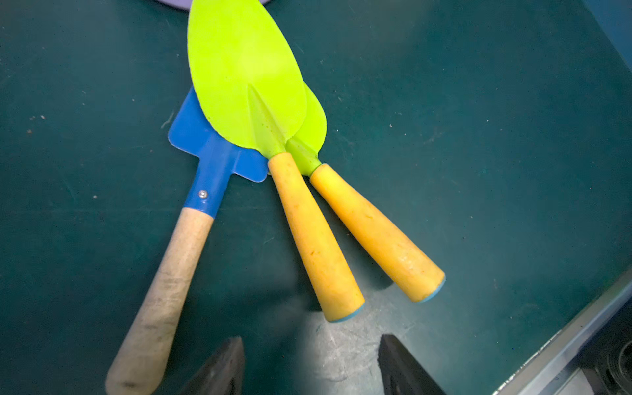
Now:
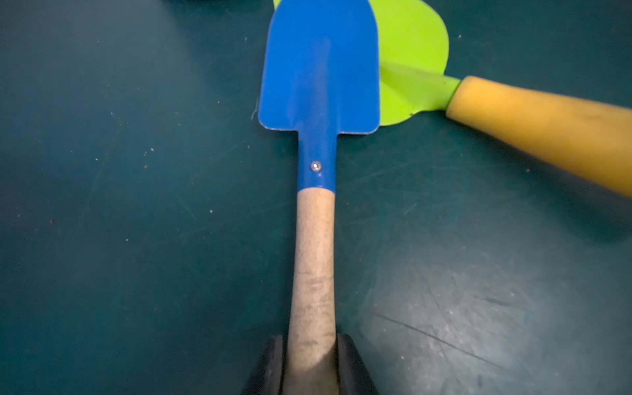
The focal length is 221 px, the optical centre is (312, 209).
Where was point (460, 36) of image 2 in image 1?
[339, 130]
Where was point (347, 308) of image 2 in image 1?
[197, 303]
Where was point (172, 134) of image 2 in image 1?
[72, 110]
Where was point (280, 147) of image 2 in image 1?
[182, 162]
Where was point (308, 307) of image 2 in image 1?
[158, 300]
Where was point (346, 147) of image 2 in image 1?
[236, 181]
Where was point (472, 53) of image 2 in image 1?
[342, 145]
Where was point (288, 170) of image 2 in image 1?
[182, 182]
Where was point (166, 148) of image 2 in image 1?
[60, 122]
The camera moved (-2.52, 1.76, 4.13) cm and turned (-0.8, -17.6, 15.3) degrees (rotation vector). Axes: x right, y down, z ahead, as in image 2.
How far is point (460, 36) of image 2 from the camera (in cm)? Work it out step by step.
Match in image 1: (339, 130)
Lens distortion: small, but non-square pixels can throw off triangulation
Estimated depth ≈ 12.2 cm
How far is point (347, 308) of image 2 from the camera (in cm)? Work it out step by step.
Match in image 1: (197, 303)
Lens distortion: small, but non-square pixels can throw off triangulation
Estimated depth ≈ 9.8 cm
